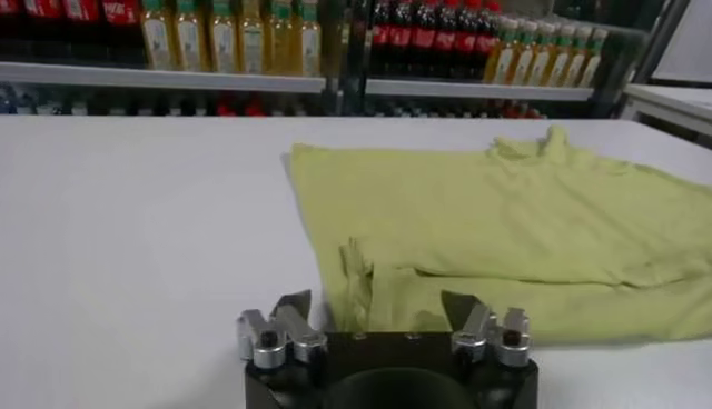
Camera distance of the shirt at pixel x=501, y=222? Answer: The camera is separated from the shirt at pixel x=501, y=222 by 352 mm.
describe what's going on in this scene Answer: a yellow-green garment is lying partly folded on a white table, with a black and silver gripper in front of it. behind the table there are shelves lined with bottled drinks, some dark with red labels and others golden with green caps.
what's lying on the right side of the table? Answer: a yellow-green piece of clothing
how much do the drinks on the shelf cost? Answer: can't tell the price of the drinks from this photo.
